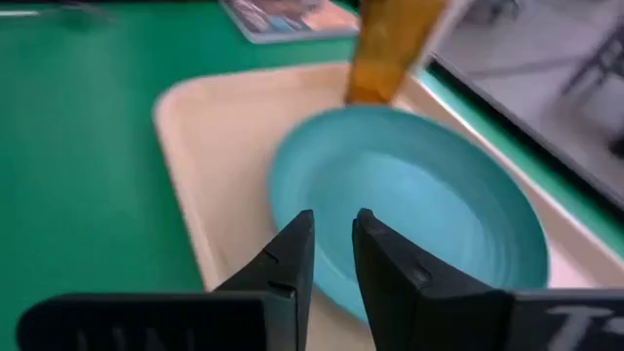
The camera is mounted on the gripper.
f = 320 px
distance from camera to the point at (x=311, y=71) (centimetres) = 42
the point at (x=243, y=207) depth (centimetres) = 29
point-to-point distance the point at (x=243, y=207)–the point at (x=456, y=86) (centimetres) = 40
